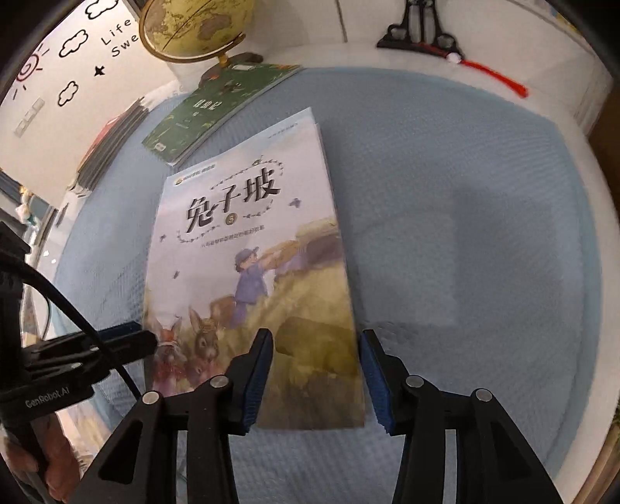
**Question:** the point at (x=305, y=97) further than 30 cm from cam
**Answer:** No.

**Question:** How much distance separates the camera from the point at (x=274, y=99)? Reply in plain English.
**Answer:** The camera is separated from the point at (x=274, y=99) by 22.0 cm.

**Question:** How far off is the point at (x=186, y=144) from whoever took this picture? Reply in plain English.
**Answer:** The range from the camera to the point at (x=186, y=144) is 22.6 cm.

